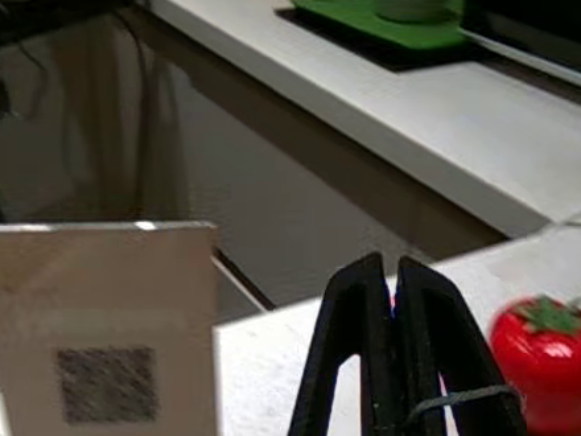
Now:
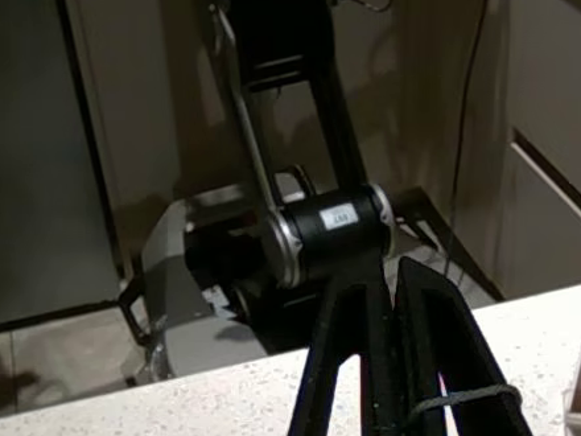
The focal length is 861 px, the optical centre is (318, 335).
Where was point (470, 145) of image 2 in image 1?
hidden
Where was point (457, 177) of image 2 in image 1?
hidden
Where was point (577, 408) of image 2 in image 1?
out of view
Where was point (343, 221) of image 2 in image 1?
hidden
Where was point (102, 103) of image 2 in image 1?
out of view
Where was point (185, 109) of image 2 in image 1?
out of view
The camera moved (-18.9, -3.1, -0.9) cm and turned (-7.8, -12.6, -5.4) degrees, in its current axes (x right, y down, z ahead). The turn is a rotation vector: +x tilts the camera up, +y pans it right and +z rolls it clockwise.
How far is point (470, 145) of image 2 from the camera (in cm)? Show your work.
Same point in image 1: hidden, so can't triangulate
Estimated depth ≈ 163.8 cm
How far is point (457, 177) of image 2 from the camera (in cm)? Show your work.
Same point in image 1: hidden, so can't triangulate
Estimated depth ≈ 172.5 cm
